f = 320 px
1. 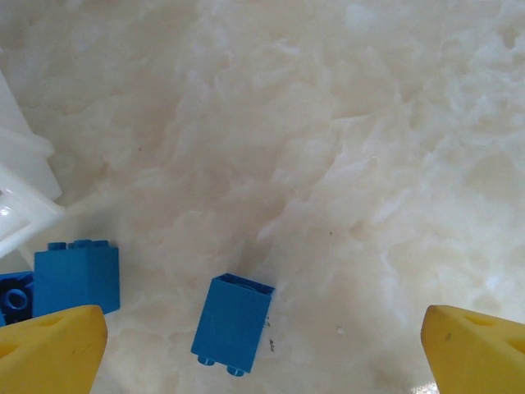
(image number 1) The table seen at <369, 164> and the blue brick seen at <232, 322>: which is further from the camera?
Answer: The table.
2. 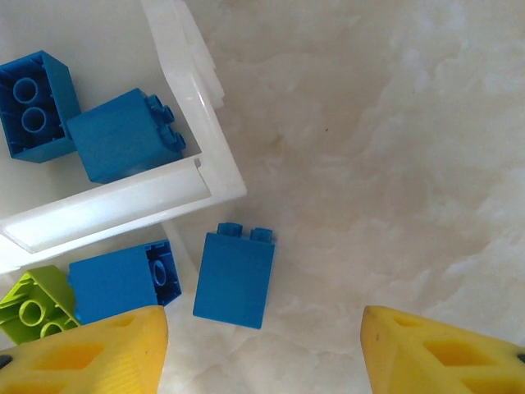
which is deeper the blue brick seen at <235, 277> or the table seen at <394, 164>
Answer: The table.
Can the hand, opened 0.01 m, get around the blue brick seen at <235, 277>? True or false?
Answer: False.
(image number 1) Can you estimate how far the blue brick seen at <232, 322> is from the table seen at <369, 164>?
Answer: 0.119 m.
